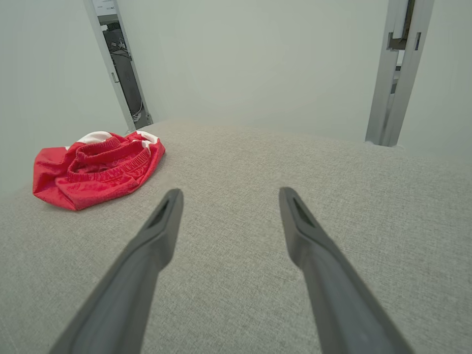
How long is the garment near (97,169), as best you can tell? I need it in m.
Roughly 0.199 m.
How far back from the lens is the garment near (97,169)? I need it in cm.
Roughly 37.4 cm.
